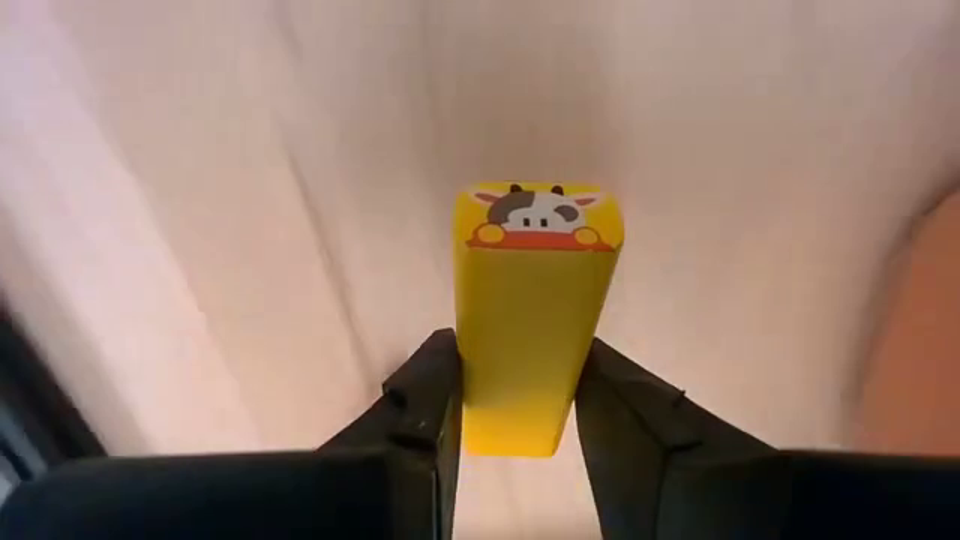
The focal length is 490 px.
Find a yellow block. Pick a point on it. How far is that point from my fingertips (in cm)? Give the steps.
Where the fingertips would meet: at (529, 360), depth ≈ 11.0 cm
Yellow block: at (537, 231), depth ≈ 7.1 cm
Forward = object depth - fingertip depth = 7.1 - 11.0 = -3.9 cm
Right of the fingertips ≈ -0.2 cm
Down from the fingertips ≈ -2.5 cm
Total distance = √(forward² + right² + down²) = √((-3.9)² + (-0.2)² + (-2.5)²) = 4.6 cm
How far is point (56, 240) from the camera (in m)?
0.154
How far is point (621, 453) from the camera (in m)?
0.075
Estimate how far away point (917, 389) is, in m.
0.158
